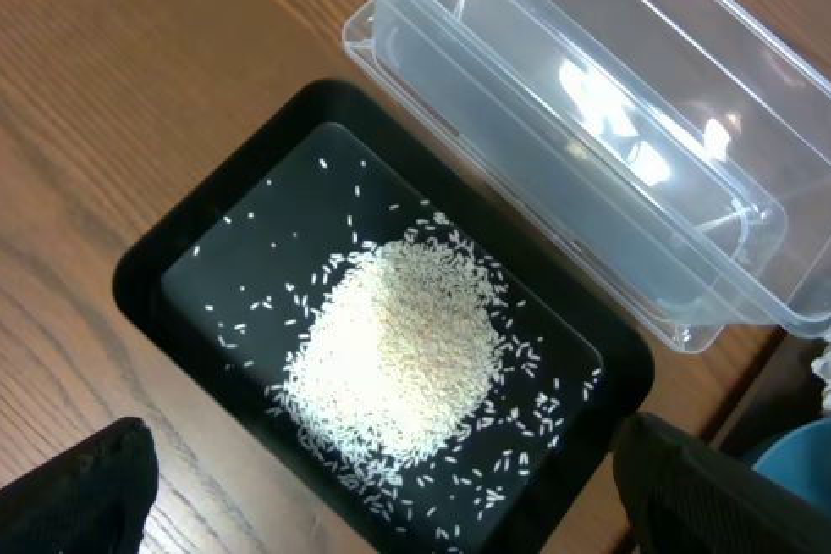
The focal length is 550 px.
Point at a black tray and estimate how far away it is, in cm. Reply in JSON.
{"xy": [263, 251], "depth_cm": 34.4}
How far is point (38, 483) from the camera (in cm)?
7.1
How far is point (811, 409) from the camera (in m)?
0.36
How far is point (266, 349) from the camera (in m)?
0.33
